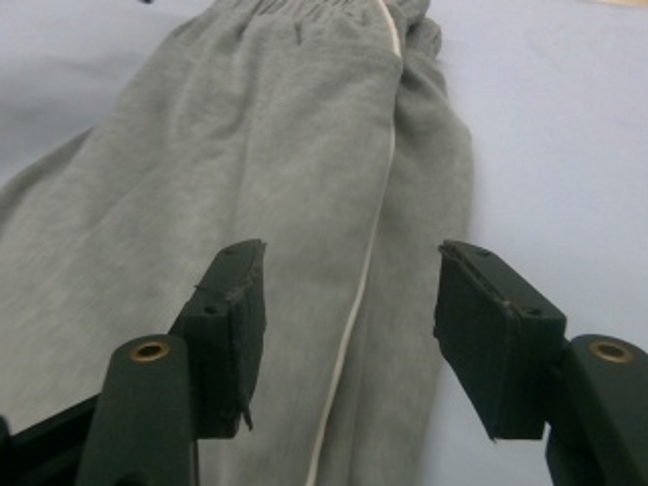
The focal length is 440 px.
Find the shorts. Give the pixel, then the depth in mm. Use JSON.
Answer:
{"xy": [217, 160], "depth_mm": 227}

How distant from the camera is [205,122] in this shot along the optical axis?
0.245 m

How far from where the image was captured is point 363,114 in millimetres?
223

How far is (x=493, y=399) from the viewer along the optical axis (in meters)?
0.077

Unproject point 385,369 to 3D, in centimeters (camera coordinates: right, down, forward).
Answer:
(2.2, 4.5, 15.7)

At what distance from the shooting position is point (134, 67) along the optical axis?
29.8cm

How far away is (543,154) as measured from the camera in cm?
21.9

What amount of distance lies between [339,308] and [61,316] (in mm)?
118

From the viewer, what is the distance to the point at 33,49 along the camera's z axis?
1.085 ft

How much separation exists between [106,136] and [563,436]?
0.822 feet

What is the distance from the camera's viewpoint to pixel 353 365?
0.157m

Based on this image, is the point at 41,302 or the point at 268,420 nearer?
the point at 268,420

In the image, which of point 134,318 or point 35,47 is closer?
point 134,318

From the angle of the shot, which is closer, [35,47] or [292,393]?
[292,393]

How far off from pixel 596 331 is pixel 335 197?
0.369ft

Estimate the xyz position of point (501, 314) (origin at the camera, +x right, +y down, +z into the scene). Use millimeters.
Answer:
(30, 12, 75)

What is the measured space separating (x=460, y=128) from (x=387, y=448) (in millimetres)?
164

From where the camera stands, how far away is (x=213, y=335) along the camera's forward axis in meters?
0.072
